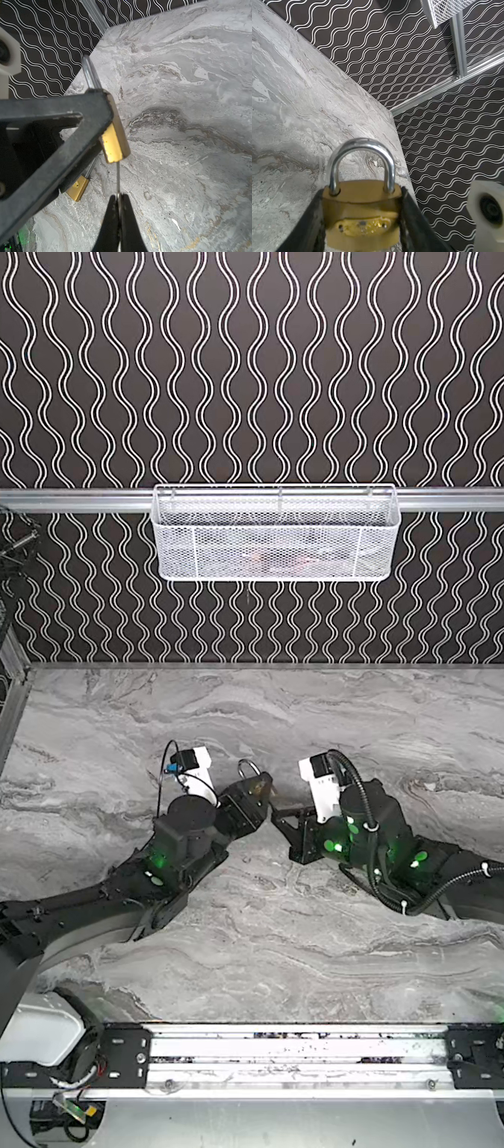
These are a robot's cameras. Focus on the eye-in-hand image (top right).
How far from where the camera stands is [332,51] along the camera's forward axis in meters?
0.48

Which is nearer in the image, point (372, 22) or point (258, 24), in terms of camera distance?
point (258, 24)

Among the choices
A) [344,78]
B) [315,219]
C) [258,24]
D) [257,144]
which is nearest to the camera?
[315,219]

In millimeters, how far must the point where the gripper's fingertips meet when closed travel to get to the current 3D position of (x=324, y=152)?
227

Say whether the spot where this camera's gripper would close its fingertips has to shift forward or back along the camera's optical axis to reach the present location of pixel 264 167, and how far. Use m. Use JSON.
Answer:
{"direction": "forward", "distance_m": 0.095}

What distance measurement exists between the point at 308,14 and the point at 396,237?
0.50m

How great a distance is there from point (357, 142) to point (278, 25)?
400 mm

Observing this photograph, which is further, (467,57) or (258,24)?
(467,57)

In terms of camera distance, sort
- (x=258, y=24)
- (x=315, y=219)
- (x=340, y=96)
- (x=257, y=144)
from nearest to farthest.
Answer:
(x=315, y=219) < (x=257, y=144) < (x=258, y=24) < (x=340, y=96)

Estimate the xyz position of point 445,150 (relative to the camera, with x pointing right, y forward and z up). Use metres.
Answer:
(0.312, 0.699, -0.104)

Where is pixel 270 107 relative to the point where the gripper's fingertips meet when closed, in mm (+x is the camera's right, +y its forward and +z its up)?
(-177, 130, 76)

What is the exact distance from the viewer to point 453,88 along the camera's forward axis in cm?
76.6

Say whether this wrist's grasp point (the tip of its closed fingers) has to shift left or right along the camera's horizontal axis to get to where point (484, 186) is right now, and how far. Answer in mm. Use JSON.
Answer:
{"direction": "right", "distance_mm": 94}

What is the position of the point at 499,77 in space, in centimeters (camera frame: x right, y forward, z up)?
(53.6, 67.3, 20.5)

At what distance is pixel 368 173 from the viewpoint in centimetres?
41.7

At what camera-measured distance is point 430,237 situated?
0.07 metres

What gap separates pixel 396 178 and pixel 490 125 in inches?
17.41

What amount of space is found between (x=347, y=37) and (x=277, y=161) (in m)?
0.41

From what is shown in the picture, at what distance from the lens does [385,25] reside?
1.504 feet

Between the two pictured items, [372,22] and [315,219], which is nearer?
[315,219]

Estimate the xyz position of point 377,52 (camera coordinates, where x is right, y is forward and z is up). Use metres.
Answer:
(-0.003, 0.532, 0.268)

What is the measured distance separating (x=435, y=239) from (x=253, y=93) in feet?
0.93

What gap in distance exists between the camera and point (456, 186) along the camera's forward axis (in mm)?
639

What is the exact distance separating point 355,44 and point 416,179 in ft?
2.07

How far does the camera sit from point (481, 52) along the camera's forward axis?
0.66 m

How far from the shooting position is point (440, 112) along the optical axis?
76.5cm

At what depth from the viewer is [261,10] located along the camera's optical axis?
275 mm
